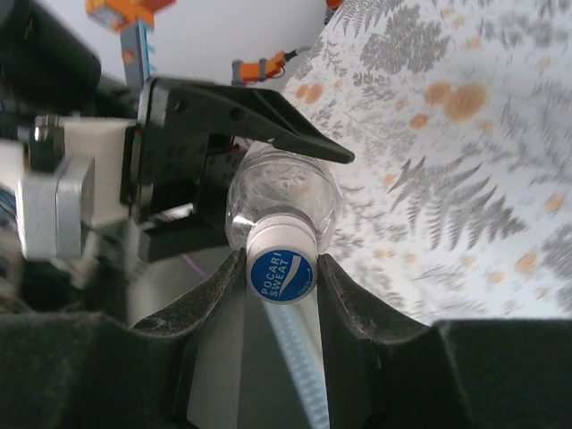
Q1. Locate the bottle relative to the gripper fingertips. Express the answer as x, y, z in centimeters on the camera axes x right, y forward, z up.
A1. (0.0, 2.5, 2.6)

